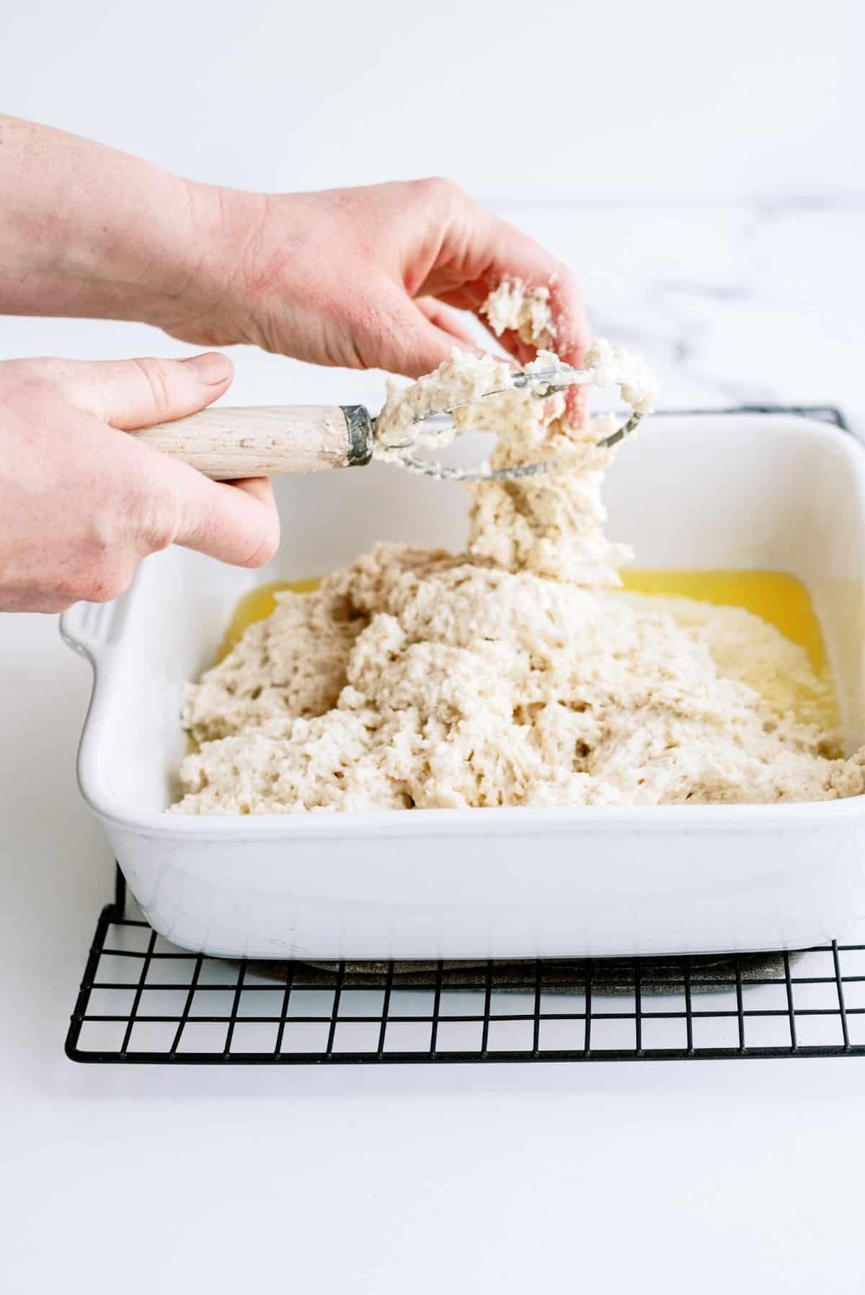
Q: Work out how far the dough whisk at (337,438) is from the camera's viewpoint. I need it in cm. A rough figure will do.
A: 75 centimetres.
